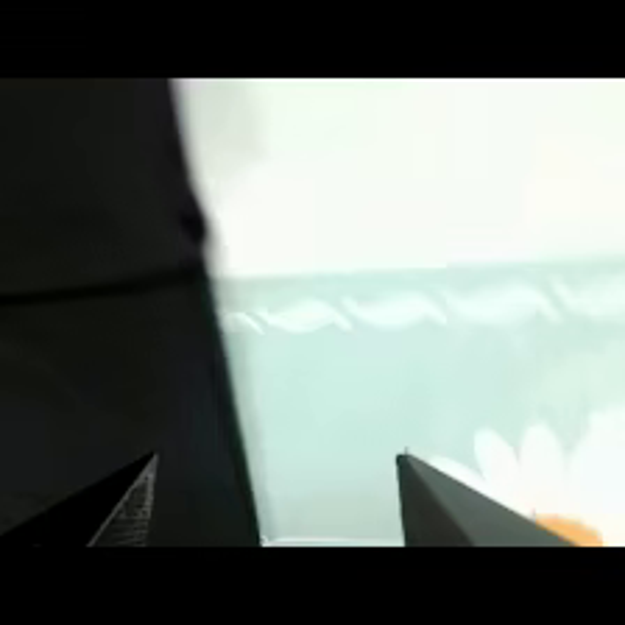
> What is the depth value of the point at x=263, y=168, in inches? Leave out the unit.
9.1
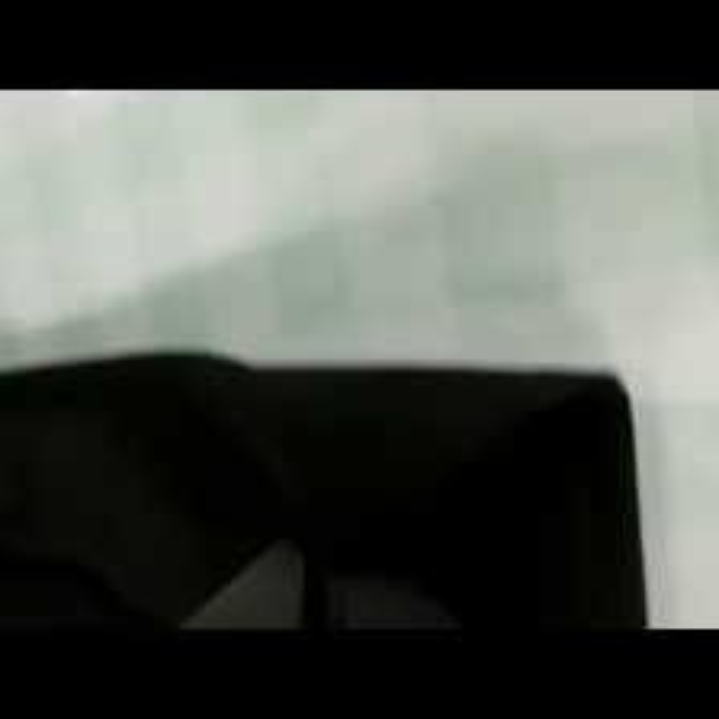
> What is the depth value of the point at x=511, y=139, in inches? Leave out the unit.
9.1
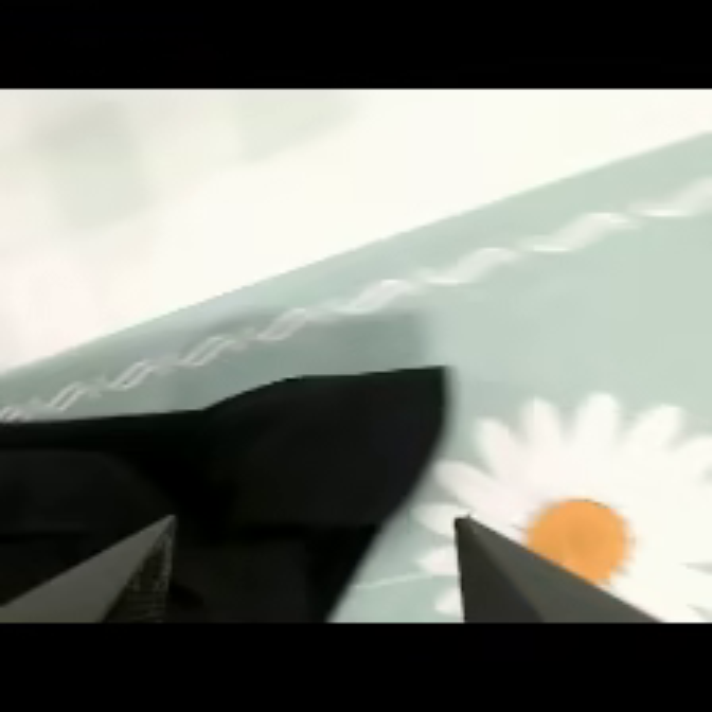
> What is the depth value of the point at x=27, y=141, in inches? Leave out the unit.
11.5
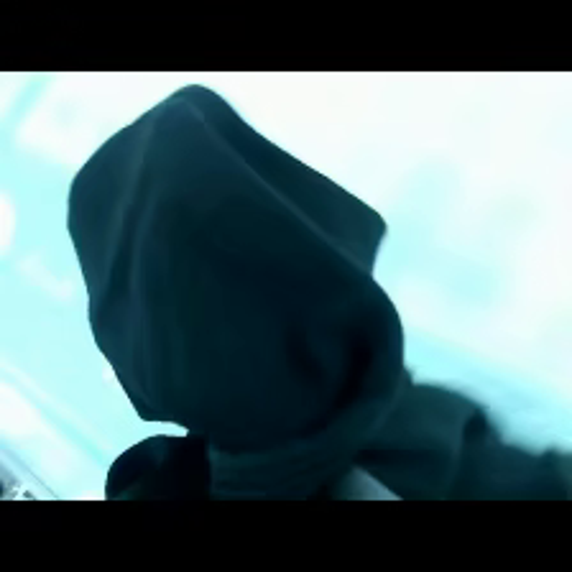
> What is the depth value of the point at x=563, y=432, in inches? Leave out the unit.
16.7
